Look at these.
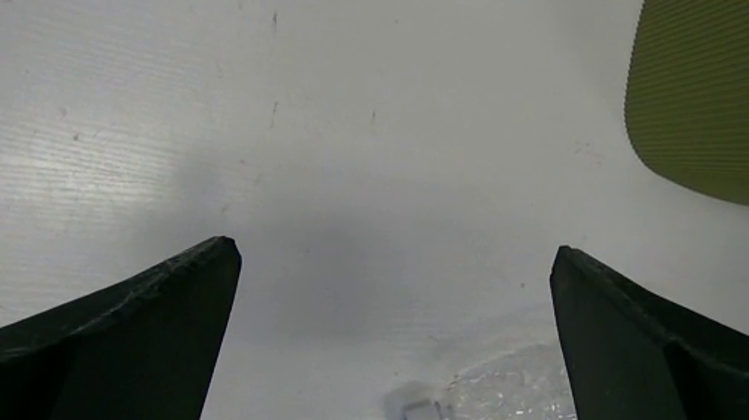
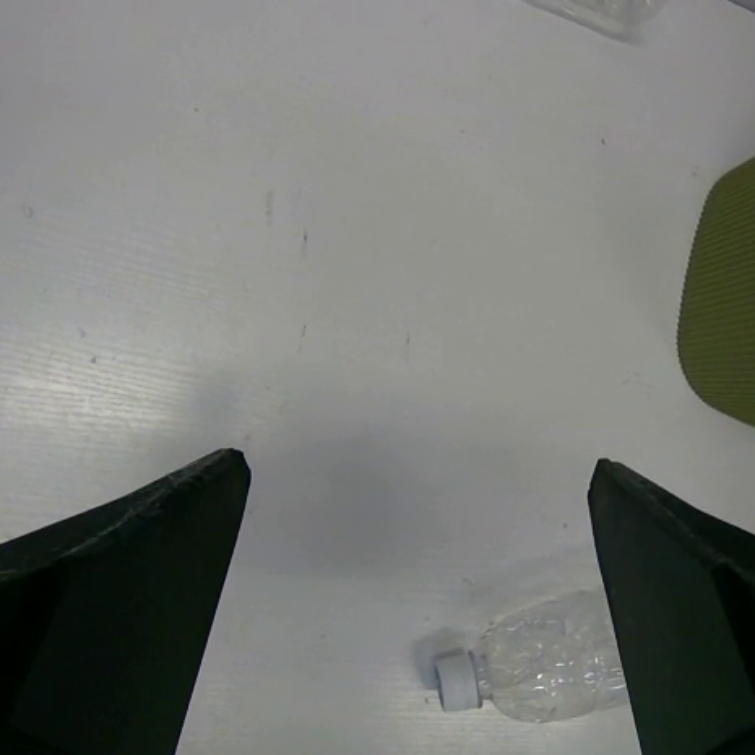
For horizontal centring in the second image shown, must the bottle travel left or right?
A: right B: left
B
